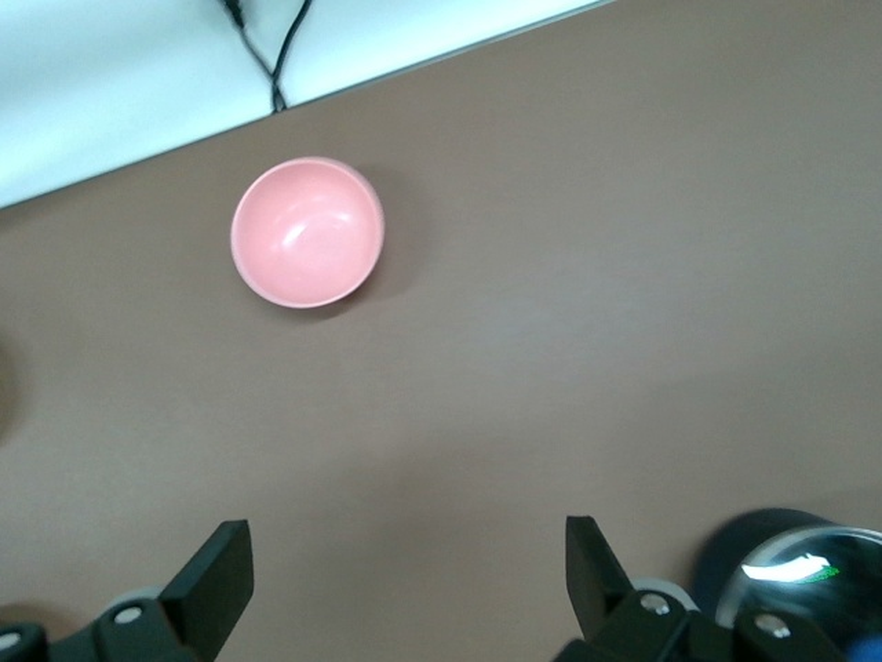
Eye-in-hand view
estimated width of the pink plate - 13.9 cm.
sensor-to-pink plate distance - 51.1 cm.
